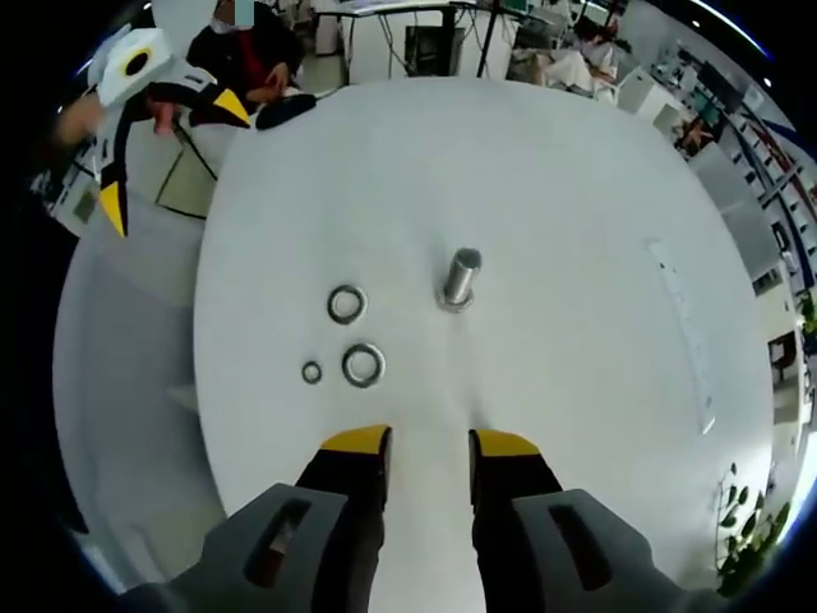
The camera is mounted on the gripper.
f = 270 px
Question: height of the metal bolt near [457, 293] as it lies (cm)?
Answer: 6.5cm

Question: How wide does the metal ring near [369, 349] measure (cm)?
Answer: 3.4cm

